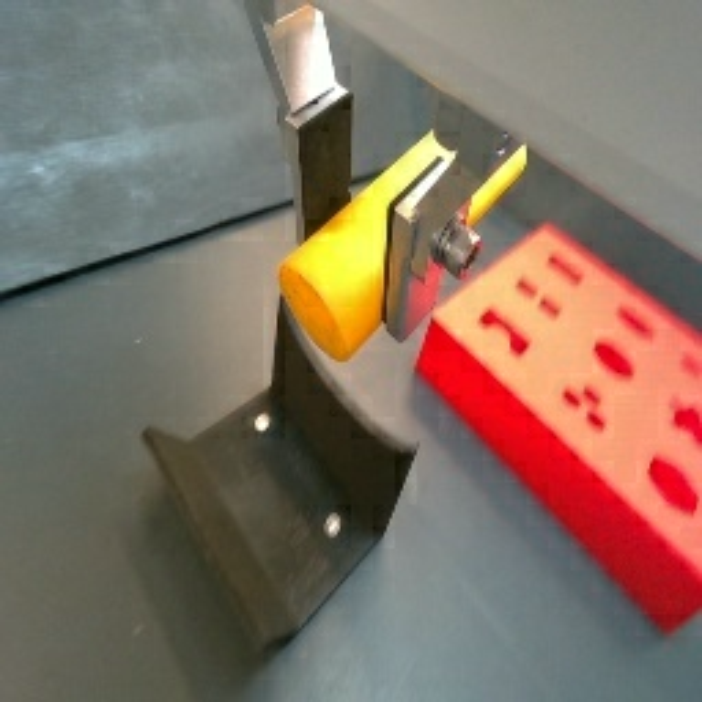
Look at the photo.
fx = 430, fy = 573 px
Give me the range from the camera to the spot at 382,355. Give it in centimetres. ~38.8 centimetres
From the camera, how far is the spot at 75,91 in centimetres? ~36.8 centimetres
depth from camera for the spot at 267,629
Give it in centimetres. ~21.0 centimetres
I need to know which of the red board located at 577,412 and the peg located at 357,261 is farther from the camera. the red board
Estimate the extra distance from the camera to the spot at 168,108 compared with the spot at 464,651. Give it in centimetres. ~15.9 centimetres
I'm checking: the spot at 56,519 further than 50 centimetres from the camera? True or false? false
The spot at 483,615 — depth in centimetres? ~27.1 centimetres
